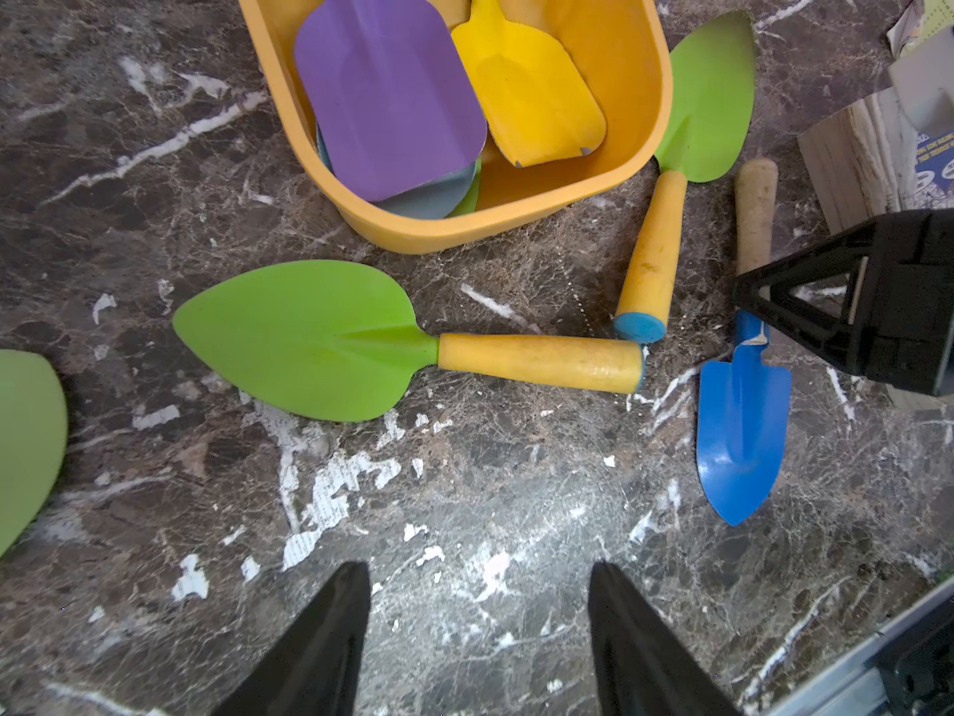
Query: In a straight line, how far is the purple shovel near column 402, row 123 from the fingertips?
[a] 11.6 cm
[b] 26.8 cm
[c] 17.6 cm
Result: c
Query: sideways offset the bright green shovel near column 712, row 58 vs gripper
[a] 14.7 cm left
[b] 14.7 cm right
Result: b
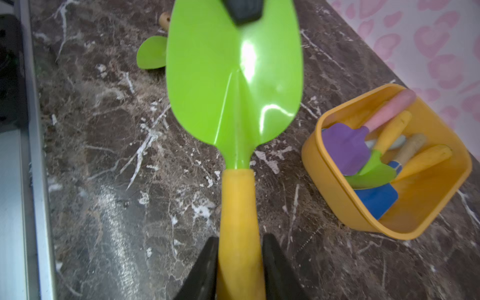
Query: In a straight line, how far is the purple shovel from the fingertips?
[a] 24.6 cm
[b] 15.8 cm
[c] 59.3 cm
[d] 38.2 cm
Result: a
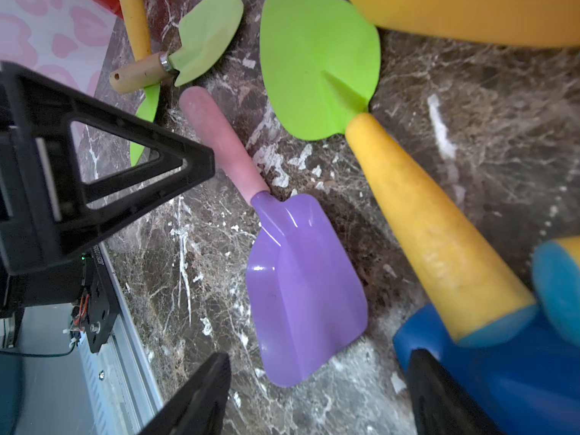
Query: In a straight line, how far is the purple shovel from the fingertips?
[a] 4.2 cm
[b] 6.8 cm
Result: a
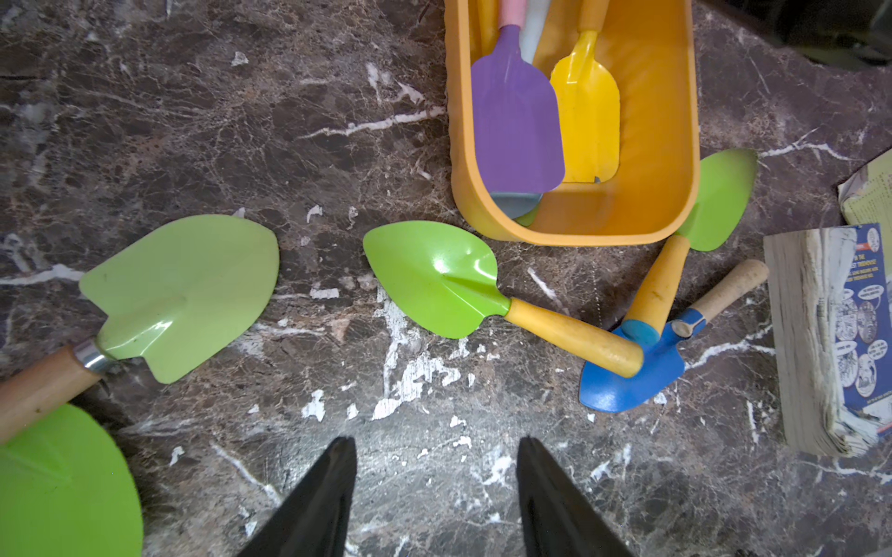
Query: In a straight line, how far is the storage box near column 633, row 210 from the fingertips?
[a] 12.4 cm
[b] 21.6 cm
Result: b
